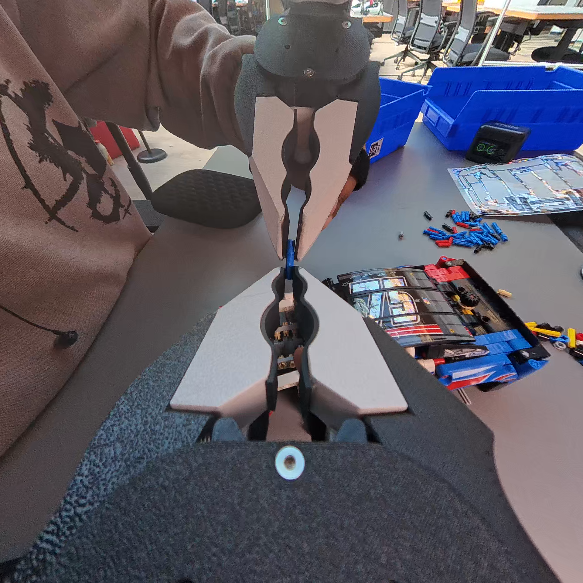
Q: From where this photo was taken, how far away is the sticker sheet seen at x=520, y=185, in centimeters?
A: The camera is 39.2 centimeters from the sticker sheet seen at x=520, y=185.
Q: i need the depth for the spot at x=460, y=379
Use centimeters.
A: Somewhere near 17.4 centimeters.
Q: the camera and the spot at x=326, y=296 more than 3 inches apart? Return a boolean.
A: True
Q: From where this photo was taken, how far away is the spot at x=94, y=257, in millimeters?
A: Roughly 247 millimeters.
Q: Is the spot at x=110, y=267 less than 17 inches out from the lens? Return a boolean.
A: True
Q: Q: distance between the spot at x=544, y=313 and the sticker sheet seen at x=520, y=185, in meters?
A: ~0.255 meters
